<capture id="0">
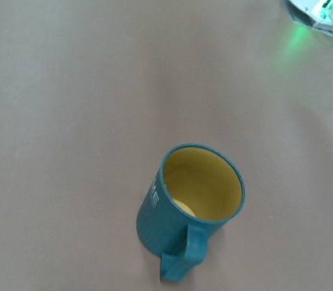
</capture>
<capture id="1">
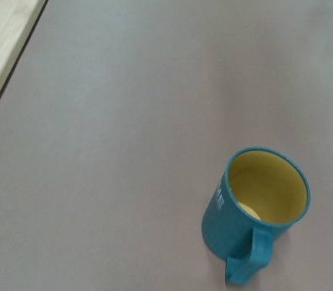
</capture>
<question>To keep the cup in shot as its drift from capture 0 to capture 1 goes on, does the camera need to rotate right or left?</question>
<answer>Right.</answer>
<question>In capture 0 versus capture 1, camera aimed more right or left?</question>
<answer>Right.</answer>
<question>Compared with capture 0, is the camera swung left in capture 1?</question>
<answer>Yes.</answer>
